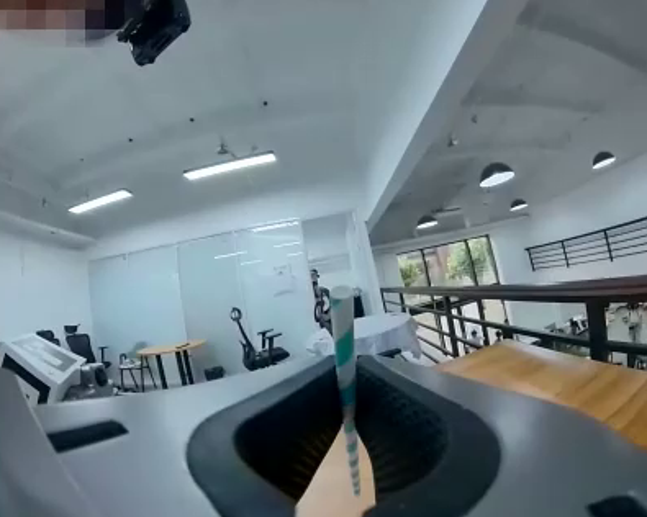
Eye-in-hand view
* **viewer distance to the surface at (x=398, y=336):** 193.6 cm
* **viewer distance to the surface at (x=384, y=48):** 172.2 cm
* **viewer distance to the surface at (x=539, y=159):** 498.6 cm
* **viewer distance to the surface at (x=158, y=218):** 419.0 cm
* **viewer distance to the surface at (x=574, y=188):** 426.9 cm
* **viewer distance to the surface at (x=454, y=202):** 616.0 cm
